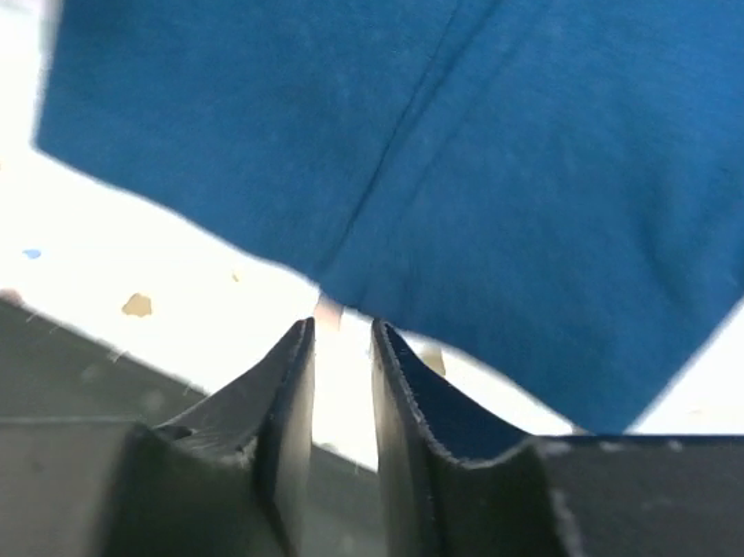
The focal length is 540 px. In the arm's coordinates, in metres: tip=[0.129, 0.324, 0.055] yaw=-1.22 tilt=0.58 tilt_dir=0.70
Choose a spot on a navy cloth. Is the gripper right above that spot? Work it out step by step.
Navy cloth: at (498, 135)
Where the gripper would land: (361, 296)
Error right in the picture ≈ 0.038 m
Error up in the picture ≈ 0.052 m
Picture right, in the arm's axes = (cos(yaw), sin(yaw)) = (cos(-1.22), sin(-1.22)) = (0.344, -0.939)
Picture up, in the arm's axes = (-sin(yaw), cos(yaw)) = (0.939, 0.344)
Move = error right · picture right + error up · picture up = 0.038 · (0.344, -0.939) + 0.052 · (0.939, 0.344) = (0.062, -0.018) m
New position = tip + move = (0.129, 0.324) + (0.062, -0.018) = (0.191, 0.306) m
Distance to move = √(0.062² + (-0.018)²) = 0.065 m
Lined up (within 0.02 m)? 0.065 ≥ 0.02, so no
